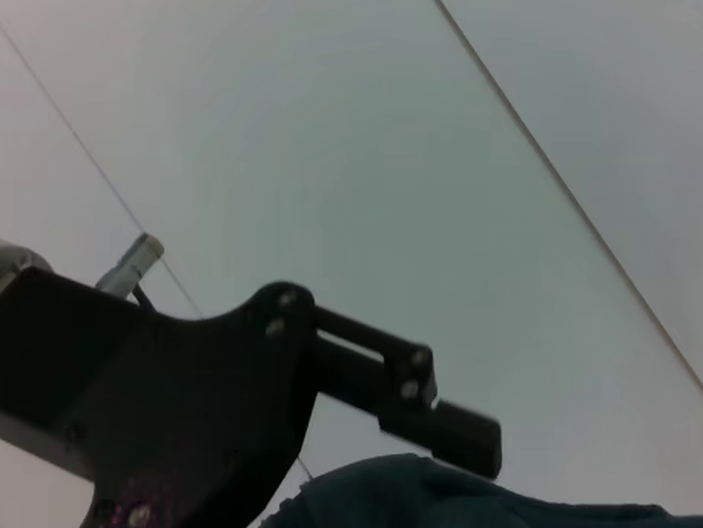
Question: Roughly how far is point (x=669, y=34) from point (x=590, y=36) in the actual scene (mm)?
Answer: about 41 millimetres

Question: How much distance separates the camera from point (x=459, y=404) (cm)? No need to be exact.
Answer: about 62 centimetres

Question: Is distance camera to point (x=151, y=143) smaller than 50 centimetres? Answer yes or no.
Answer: no

